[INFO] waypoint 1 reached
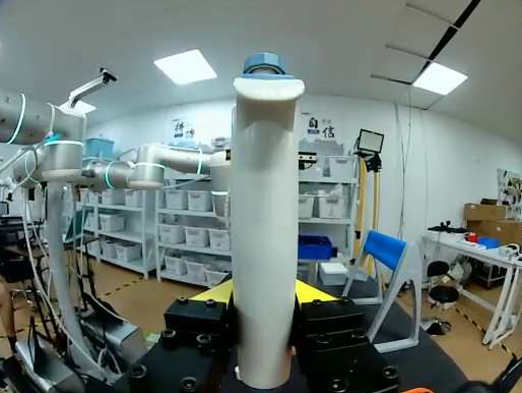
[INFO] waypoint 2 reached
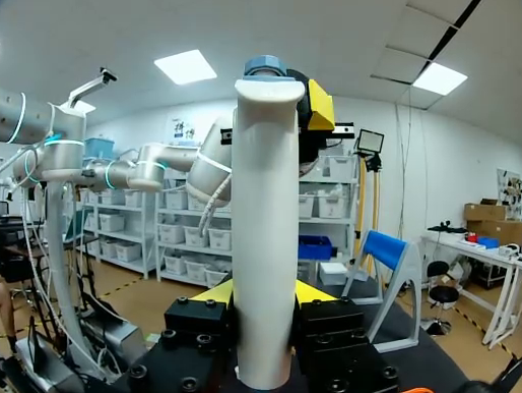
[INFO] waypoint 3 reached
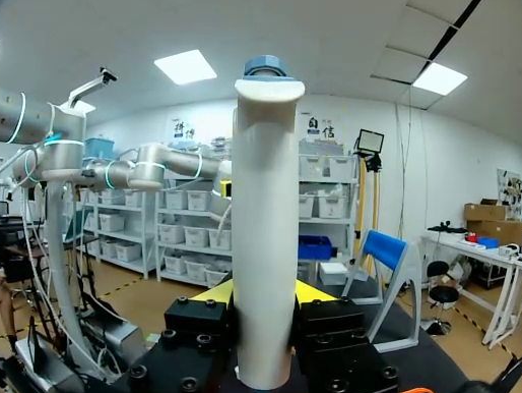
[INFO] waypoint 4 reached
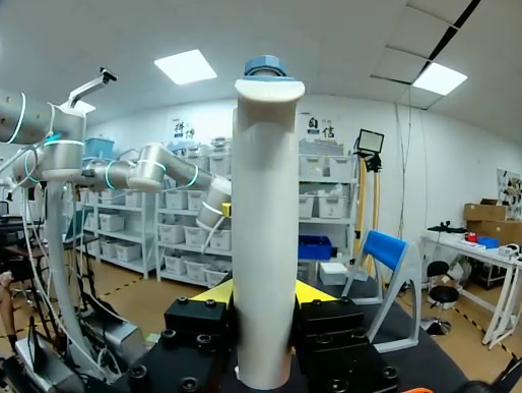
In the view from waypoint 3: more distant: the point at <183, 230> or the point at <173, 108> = the point at <173, 108>
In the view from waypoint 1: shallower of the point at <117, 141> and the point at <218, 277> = the point at <218, 277>
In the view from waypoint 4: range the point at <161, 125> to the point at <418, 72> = 3.73 metres
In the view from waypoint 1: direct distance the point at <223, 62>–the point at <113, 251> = 3.08 metres
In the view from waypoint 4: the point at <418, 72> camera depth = 1.65 metres
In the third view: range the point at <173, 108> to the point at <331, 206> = 2.82 metres
